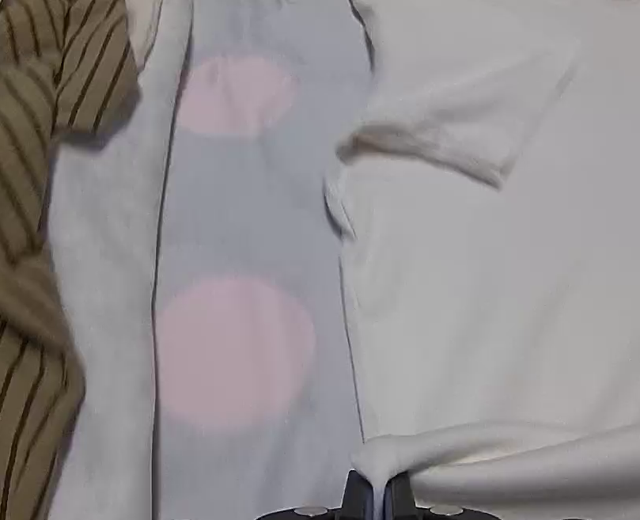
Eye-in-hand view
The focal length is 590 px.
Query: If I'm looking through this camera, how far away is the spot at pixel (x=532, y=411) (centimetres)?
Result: Approx. 23.3 centimetres.
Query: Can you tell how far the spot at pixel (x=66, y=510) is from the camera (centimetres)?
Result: Approx. 18.7 centimetres.
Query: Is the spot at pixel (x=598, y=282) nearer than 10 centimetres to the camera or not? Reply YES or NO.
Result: NO.
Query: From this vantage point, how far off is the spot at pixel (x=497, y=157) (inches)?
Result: Approx. 11.6 inches.
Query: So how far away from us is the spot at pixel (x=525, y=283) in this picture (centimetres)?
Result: Approx. 26.6 centimetres.
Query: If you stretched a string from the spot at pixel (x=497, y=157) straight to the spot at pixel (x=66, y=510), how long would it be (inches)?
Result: Approx. 10.2 inches.
